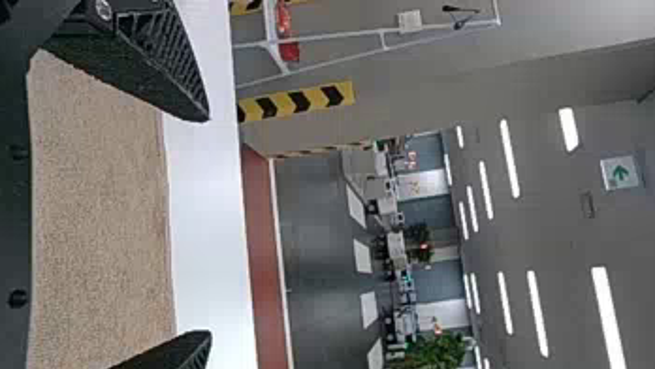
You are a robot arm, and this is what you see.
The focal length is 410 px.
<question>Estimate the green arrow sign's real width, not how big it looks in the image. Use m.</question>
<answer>0.23 m.</answer>
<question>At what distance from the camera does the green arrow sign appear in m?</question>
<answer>2.87 m.</answer>
